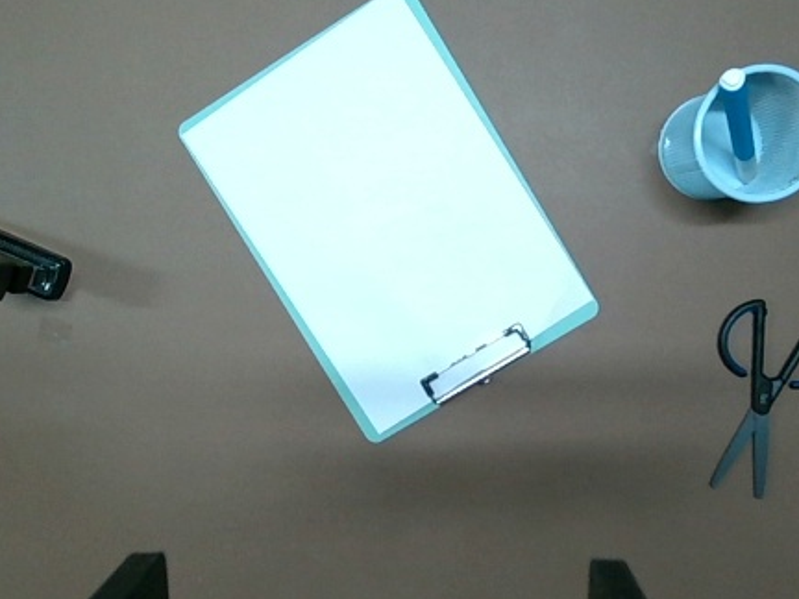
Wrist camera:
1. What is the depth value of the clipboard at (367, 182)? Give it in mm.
approx. 582 millimeters
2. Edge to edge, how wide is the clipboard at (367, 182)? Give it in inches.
approx. 8.7 inches
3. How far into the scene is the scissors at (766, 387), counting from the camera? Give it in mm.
approx. 579 millimeters
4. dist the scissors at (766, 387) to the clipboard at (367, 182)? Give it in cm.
approx. 36.5 centimeters
